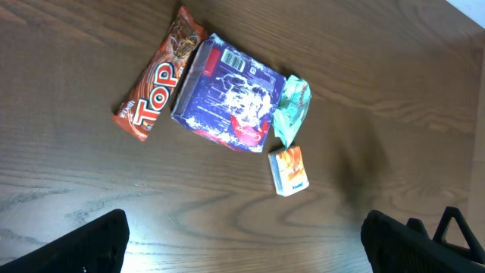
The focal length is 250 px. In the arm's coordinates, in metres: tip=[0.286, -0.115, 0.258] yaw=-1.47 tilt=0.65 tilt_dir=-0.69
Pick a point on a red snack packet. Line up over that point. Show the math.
Red snack packet: at (135, 117)
Spot straight below the gripper: (148, 158)
Gap right in the picture ≈ -0.019 m
Gap up in the picture ≈ 0.054 m
Picture right, in the arm's axes = (cos(yaw), sin(yaw)) = (cos(-1.47), sin(-1.47)) = (0.101, -0.995)
Picture up, in the arm's axes = (-sin(yaw), cos(yaw)) = (0.995, 0.101)
Move = gap right * picture right + gap up * picture up = -0.019 * (0.101, -0.995) + 0.054 * (0.995, 0.101) = (0.052, 0.024) m
Goal = tip + move = (0.286, -0.115) + (0.052, 0.024) = (0.338, -0.091) m
Length of the move = sqrt(0.052^2 + 0.024^2) = 0.057 m
Lined up to begin with (within 0.02 m)? 0.057 >= 0.02, so no
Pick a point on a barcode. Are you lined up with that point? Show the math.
Barcode: at (229, 59)
Spot straight below the gripper: (148, 158)
Gap right in the picture ≈ 0.091 m
Gap up in the picture ≈ 0.131 m
Picture right, in the arm's axes = (cos(yaw), sin(yaw)) = (cos(-1.47), sin(-1.47)) = (0.101, -0.995)
Picture up, in the arm's axes = (-sin(yaw), cos(yaw)) = (0.995, 0.101)
Move = gap right * picture right + gap up * picture up = 0.091 * (0.101, -0.995) + 0.131 * (0.995, 0.101) = (0.140, -0.077) m
Goal = tip + move = (0.286, -0.115) + (0.140, -0.077) = (0.426, -0.192) m
Length of the move = sqrt(0.140^2 + (-0.077)^2) = 0.160 m
Lined up (within 0.02 m)? 0.160 >= 0.02, so no
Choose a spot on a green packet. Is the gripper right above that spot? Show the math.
Green packet: at (290, 112)
Spot straight below the gripper: (148, 158)
Gap right in the picture ≈ 0.201 m
Gap up in the picture ≈ 0.068 m
Picture right, in the arm's axes = (cos(yaw), sin(yaw)) = (cos(-1.47), sin(-1.47)) = (0.101, -0.995)
Picture up, in the arm's axes = (-sin(yaw), cos(yaw)) = (0.995, 0.101)
Move = gap right * picture right + gap up * picture up = 0.201 * (0.101, -0.995) + 0.068 * (0.995, 0.101) = (0.088, -0.193) m
Goal = tip + move = (0.286, -0.115) + (0.088, -0.193) = (0.374, -0.308) m
Length of the move = sqrt(0.088^2 + (-0.193)^2) = 0.212 m
Lined up (within 0.02 m)? 0.212 >= 0.02, so no
